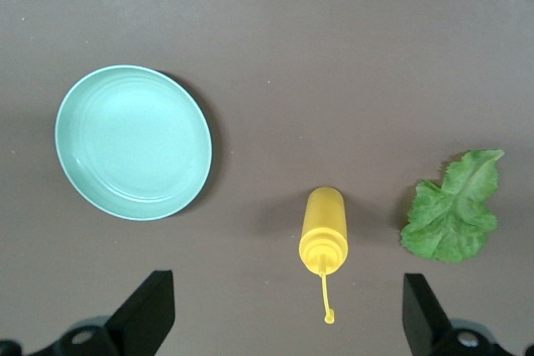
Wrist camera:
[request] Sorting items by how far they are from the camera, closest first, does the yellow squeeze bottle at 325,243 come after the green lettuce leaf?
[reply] no
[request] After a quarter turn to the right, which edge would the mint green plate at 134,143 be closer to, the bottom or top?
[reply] top
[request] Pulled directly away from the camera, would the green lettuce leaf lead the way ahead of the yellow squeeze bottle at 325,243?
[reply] yes
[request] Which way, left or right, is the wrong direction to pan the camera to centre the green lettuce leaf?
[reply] left
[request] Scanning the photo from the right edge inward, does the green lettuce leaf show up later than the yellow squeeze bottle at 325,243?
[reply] no
